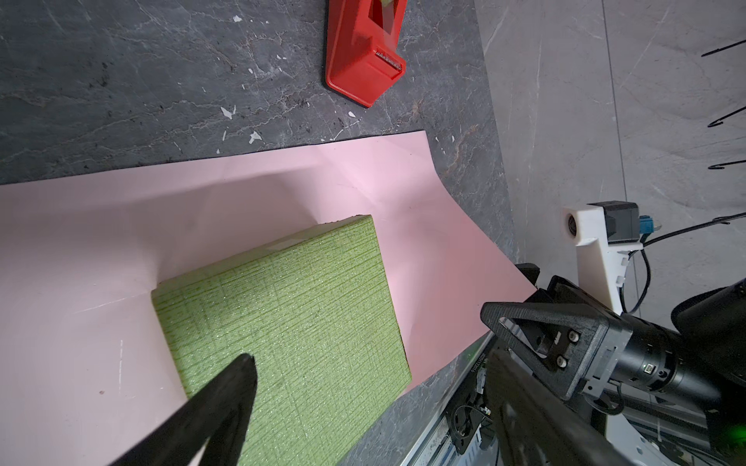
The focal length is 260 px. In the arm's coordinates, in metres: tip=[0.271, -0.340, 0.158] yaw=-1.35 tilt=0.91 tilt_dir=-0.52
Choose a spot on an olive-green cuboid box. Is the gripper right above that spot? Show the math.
Olive-green cuboid box: pixel (291, 303)
Where the gripper would land: (287, 335)
Offset right in the picture ≈ 0.002 m
Offset up in the picture ≈ 0.016 m
Picture right, in the arm's axes = (cos(yaw), sin(yaw)) = (cos(-1.35), sin(-1.35)) = (0.219, -0.976)
Picture up, in the arm's axes = (-sin(yaw), cos(yaw)) = (0.976, 0.219)
Move = offset right × picture right + offset up × picture up = 0.002 × (0.219, -0.976) + 0.016 × (0.976, 0.219) = (0.016, 0.002) m
Goal = tip + move = (0.271, -0.340) + (0.016, 0.002) = (0.287, -0.338) m
Length of the move = √(0.016² + 0.002²) = 0.016 m
Lined up (within 0.02 m)? 0.016 < 0.02, so yes
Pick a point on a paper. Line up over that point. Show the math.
Paper: pixel (105, 233)
Where the gripper would land: (287, 335)
Offset right in the picture ≈ -0.082 m
Offset up in the picture ≈ 0.053 m
Picture right, in the arm's axes = (cos(yaw), sin(yaw)) = (cos(-1.35), sin(-1.35)) = (0.219, -0.976)
Picture up, in the arm's axes = (-sin(yaw), cos(yaw)) = (0.976, 0.219)
Move = offset right × picture right + offset up × picture up = -0.082 × (0.219, -0.976) + 0.053 × (0.976, 0.219) = (0.034, 0.092) m
Goal = tip + move = (0.271, -0.340) + (0.034, 0.092) = (0.305, -0.248) m
Length of the move = √(0.034² + 0.092²) = 0.098 m
Lined up already (within 0.02 m)? 0.098 ≥ 0.02, so no
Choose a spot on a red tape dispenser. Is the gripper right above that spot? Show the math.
Red tape dispenser: pixel (366, 66)
Where the gripper would land: (287, 335)
Offset right in the picture ≈ 0.073 m
Offset up in the picture ≈ 0.201 m
Picture right, in the arm's axes = (cos(yaw), sin(yaw)) = (cos(-1.35), sin(-1.35)) = (0.219, -0.976)
Picture up, in the arm's axes = (-sin(yaw), cos(yaw)) = (0.976, 0.219)
Move = offset right × picture right + offset up × picture up = 0.073 × (0.219, -0.976) + 0.201 × (0.976, 0.219) = (0.212, -0.027) m
Goal = tip + move = (0.271, -0.340) + (0.212, -0.027) = (0.483, -0.367) m
Length of the move = √(0.212² + (-0.027)²) = 0.214 m
Lined up (within 0.02 m)? 0.214 ≥ 0.02, so no
